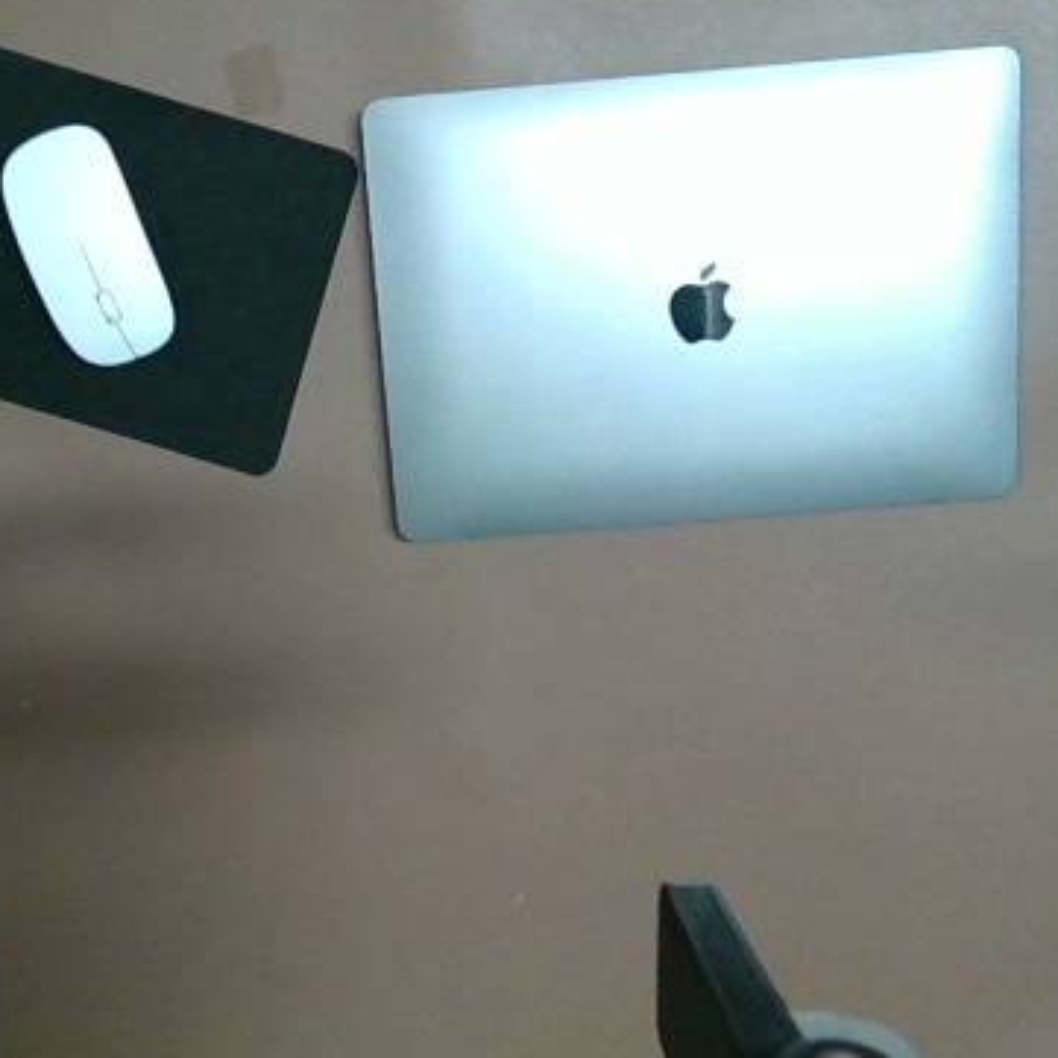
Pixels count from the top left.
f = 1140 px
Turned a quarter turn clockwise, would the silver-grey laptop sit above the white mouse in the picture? No
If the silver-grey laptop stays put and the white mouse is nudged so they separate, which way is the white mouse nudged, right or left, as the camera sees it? Left
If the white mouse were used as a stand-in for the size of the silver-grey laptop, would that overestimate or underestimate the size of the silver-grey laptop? Underestimate
